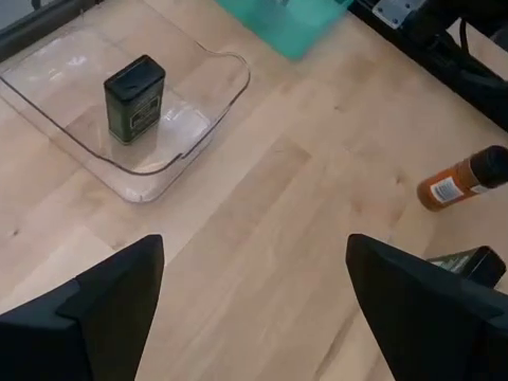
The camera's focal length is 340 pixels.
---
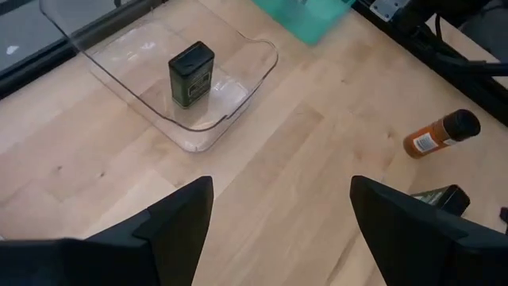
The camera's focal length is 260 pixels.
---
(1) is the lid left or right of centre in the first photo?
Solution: Right.
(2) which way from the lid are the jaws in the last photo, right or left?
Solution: Left.
